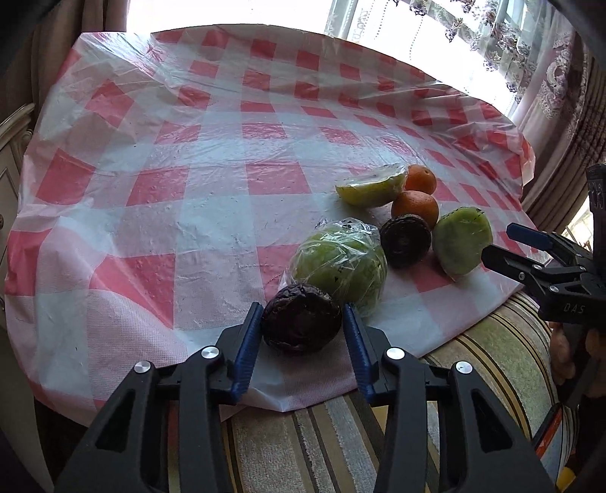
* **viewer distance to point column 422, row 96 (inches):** 19.5
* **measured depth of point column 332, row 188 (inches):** 8.7
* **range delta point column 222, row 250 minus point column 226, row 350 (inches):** 2.8
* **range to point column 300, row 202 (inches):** 7.8
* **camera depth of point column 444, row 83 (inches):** 19.0
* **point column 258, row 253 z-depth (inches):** 6.2
